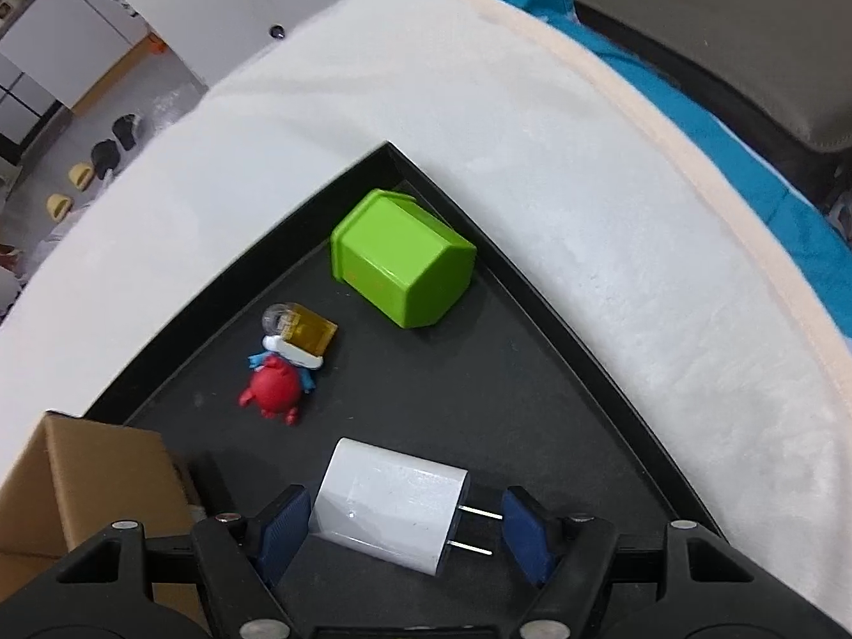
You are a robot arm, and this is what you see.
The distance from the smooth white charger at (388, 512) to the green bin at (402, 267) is 111 mm.
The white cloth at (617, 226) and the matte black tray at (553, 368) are 79 mm apart.
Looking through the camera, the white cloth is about 207 mm away.
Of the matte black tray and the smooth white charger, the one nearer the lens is the smooth white charger.
